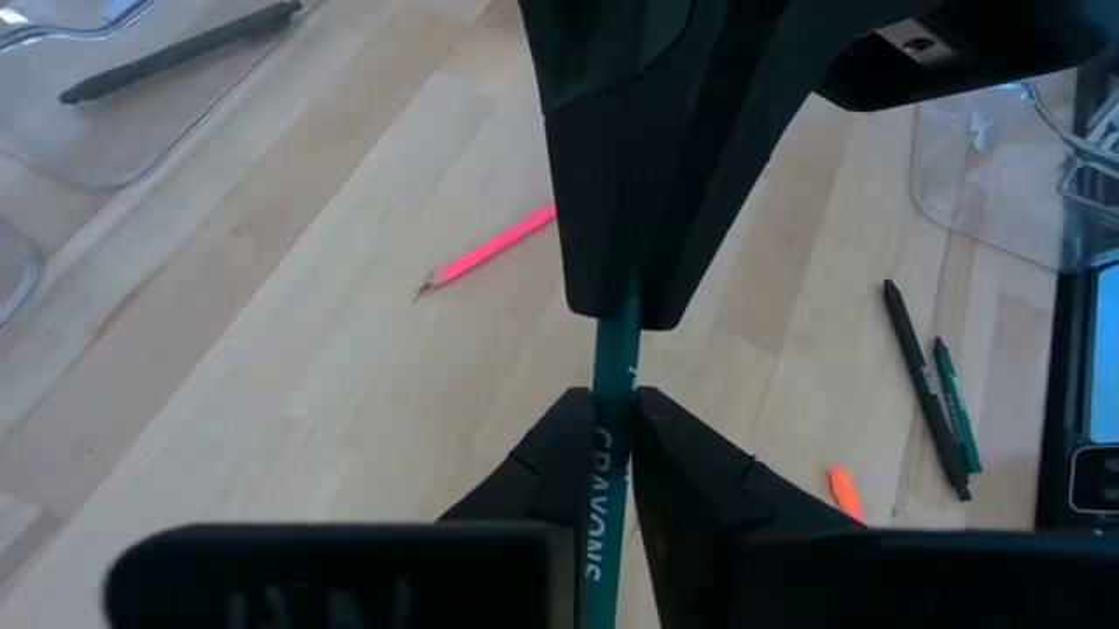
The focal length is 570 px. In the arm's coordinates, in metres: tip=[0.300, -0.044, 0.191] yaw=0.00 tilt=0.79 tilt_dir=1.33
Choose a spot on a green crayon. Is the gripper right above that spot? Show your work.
Green crayon: pixel (616, 357)
Going straight down, the gripper lands at: (494, 513)
Offset right in the image ~ -0.004 m
Offset up in the image ~ 0.007 m
Image right, in the arm's axes = (cos(yaw), sin(yaw)) = (cos(0.00), sin(0.00)) = (1.000, 0.000)
Image up, in the arm's axes = (-sin(yaw), cos(yaw)) = (0.000, 1.000)
Move = offset right * image right + offset up * image up = -0.004 * (1.000, 0.000) + 0.007 * (0.000, 1.000) = (-0.004, 0.007) m
New position = tip + move = (0.300, -0.044) + (-0.004, 0.007) = (0.296, -0.037) m
Length of the move = sqrt((-0.004)**2 + 0.007**2) = 0.008 m
Lined up (within 0.02 m)? 0.008 < 0.02, so yes
